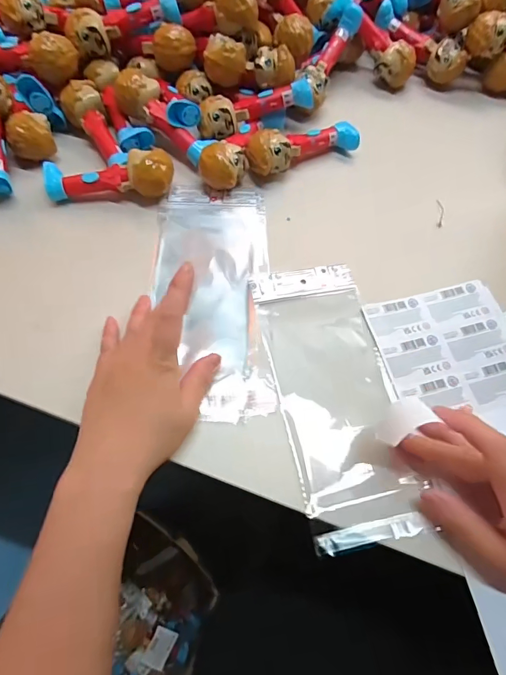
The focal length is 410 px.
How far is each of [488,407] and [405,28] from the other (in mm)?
473

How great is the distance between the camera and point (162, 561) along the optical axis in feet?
2.540

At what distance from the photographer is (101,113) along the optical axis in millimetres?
447

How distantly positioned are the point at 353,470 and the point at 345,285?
6.68 inches

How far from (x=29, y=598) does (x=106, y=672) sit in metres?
0.071

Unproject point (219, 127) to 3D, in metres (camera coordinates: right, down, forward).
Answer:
(-0.036, -0.225, 0.441)

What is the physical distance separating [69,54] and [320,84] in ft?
0.885

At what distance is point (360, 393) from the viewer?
0.342m

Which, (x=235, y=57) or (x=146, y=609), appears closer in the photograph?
(x=235, y=57)

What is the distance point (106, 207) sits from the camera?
42.9cm

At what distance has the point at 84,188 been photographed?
411 mm

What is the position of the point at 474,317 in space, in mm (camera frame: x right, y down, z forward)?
(205, -18, 380)

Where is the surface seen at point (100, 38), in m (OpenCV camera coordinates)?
(-0.164, -0.321, 0.440)

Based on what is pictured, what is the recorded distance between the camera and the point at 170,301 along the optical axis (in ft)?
1.001

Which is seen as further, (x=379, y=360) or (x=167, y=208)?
(x=167, y=208)

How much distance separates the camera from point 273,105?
44.4 cm

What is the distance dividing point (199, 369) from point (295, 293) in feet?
0.391

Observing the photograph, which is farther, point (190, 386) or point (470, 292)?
point (470, 292)

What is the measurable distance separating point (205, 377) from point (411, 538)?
19.2 cm

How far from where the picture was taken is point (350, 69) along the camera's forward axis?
54.3cm

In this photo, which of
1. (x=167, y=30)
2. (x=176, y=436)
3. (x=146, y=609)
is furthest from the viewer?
(x=146, y=609)

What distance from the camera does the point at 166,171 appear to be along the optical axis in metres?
0.406

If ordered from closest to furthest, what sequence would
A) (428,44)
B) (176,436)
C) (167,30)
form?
(176,436), (167,30), (428,44)
